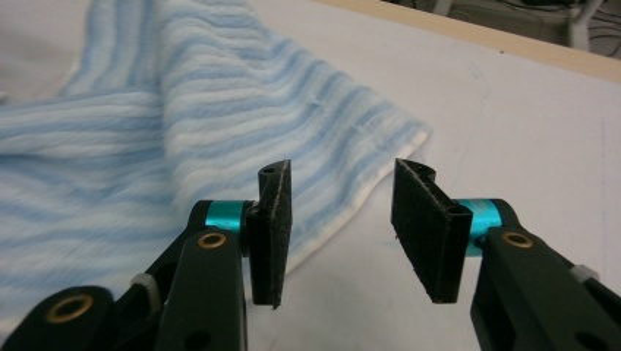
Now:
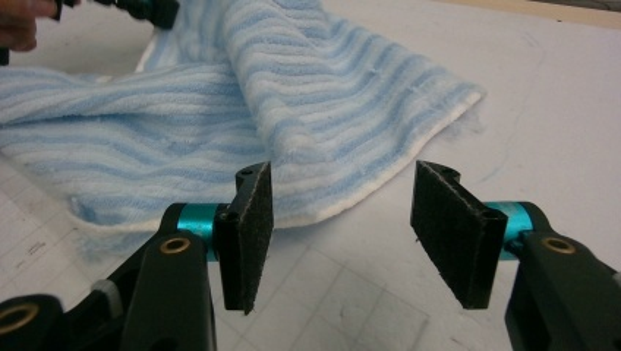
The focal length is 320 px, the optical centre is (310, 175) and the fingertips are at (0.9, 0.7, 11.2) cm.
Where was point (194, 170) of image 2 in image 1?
[96, 230]
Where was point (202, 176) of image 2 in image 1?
[109, 236]
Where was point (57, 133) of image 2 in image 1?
out of view
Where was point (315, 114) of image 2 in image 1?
[250, 160]
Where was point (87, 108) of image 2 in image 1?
out of view
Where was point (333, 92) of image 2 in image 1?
[272, 129]
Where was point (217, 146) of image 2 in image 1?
[131, 198]
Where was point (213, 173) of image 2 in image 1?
[123, 231]
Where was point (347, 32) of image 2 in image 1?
[290, 55]
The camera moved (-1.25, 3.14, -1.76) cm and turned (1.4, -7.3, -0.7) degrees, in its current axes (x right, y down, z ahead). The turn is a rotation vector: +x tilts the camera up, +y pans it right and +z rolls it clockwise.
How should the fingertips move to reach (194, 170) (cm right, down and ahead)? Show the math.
In image 1: (96, 230)
Lens distortion: small
Corrected for the turn = (96, 230) rotated by (-1.4, 7.3, 0.7) degrees = (149, 232)
Parallax in y = 232 - 170 = 62 px
Pixels from centre = 232 - 175 = 57 px
Depth = (focal length × move down - pixels from centre × move ahead) / parallax = (320 × 3.14 - 57 × (-1.76)) / 62 = (1004.8 - (-100.32)) / 62 = 1105.12 / 62 = 17.8 cm
Right of the camera = (x - centre x) × depth / focal length = (194 - 310) × 17.8 / 320 = -6.5 cm
Down from the camera = (y - centre y) × depth / focal length = (170 - 175) × 17.8 / 320 = -0.3 cm
Offset = (right, down, depth) - fingertips = (-6.5, -0.3, 17.8) - (0.9, 0.7, 11.2) = (-7.4, -1.0, 6.6) cm
Between the fingers? no
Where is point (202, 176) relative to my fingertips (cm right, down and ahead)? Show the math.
In image 1: (109, 236)
Lens distortion: small
Corrected for the turn = (109, 236) rotated by (-1.4, 7.3, 0.7) degrees = (160, 238)
Parallax in y = 238 - 176 = 62 px
Pixels from centre = 238 - 175 = 63 px
Depth = (focal length × move down - pixels from centre × move ahead) / parallax = (320 × 3.14 - 63 × (-1.76)) / 62 = (1004.8 - (-110.88)) / 62 = 1115.68 / 62 = 18.0 cm
Right of the camera = (x - centre x) × depth / focal length = (202 - 310) × 18.0 / 320 = -6.1 cm
Down from the camera = (y - centre y) × depth / focal length = (176 - 175) × 18.0 / 320 = 0.1 cm
Offset = (right, down, depth) - fingertips = (-6.1, 0.1, 18.0) - (0.9, 0.7, 11.2) = (-7.0, -0.6, 6.8) cm
Between the fingers? no
